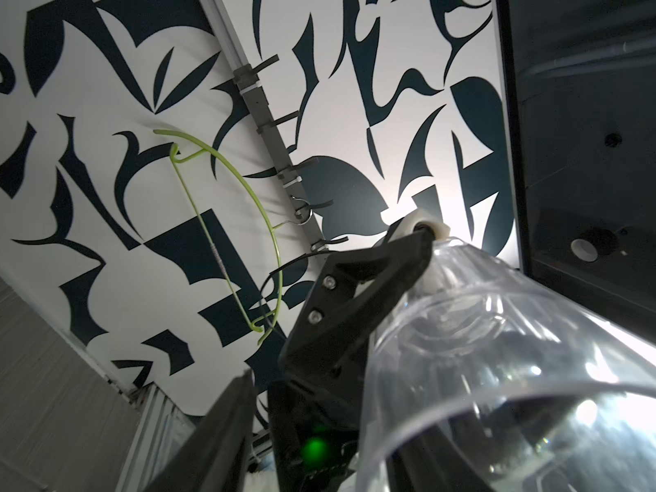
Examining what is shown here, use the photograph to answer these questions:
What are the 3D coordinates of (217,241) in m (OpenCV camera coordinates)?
(-0.217, -0.009, 0.523)

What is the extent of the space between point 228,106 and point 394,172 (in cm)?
35.0

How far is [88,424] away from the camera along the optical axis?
1.360ft

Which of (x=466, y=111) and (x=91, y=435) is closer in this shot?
(x=91, y=435)

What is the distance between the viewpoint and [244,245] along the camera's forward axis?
543 millimetres

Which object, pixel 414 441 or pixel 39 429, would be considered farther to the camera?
pixel 39 429

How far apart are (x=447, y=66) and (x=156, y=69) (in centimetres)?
52.8

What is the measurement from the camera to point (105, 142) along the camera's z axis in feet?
1.35

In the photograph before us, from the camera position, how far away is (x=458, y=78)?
56.6 cm

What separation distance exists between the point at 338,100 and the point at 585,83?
2.34 meters

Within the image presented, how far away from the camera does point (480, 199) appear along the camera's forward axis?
2.241ft

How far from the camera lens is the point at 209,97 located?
17.31 inches

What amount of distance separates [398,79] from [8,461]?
77.1 centimetres

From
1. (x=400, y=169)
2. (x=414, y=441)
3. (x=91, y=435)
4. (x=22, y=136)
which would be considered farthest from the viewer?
(x=400, y=169)

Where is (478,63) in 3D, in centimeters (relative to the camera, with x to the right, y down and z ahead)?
(30.5, -34.8, 56.8)

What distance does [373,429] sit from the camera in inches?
3.03

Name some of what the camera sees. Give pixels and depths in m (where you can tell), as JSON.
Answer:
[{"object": "green hanger", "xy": [277, 255]}, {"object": "hook rail", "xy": [272, 135], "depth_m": 0.468}]

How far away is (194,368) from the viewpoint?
1.986ft
